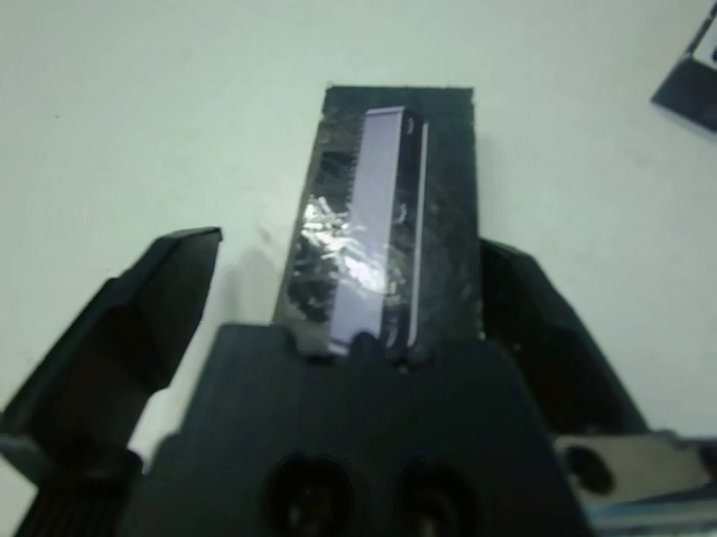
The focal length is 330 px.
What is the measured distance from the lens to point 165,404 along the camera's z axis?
104 millimetres

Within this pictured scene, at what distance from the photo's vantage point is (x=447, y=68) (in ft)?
0.526

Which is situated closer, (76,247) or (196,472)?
(196,472)

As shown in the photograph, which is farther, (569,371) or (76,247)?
(76,247)

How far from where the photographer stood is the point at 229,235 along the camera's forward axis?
130 mm

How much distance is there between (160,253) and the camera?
81 millimetres

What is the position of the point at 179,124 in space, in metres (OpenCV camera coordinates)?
(-0.076, -0.070, 0.158)

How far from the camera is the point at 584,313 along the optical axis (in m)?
0.107

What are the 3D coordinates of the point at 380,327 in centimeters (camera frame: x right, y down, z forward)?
(1.1, 1.4, 8.4)

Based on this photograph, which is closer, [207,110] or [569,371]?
[569,371]

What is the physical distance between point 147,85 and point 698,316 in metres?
0.254

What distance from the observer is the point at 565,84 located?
150 millimetres

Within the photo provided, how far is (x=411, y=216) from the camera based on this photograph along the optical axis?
0.098 meters

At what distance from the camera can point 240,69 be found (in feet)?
0.565

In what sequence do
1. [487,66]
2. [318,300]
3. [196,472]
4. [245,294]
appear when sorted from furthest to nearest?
[487,66]
[245,294]
[318,300]
[196,472]

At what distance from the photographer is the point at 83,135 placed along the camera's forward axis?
0.526 ft

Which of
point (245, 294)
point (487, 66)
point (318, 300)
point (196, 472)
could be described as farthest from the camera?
point (487, 66)

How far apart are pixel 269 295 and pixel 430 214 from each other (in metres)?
0.061

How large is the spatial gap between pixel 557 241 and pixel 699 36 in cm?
11.5

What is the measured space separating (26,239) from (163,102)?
0.089 m

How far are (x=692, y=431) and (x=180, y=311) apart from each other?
0.147 meters

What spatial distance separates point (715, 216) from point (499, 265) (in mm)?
103

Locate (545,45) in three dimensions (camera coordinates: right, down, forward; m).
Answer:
(0.102, -0.112, 0.162)
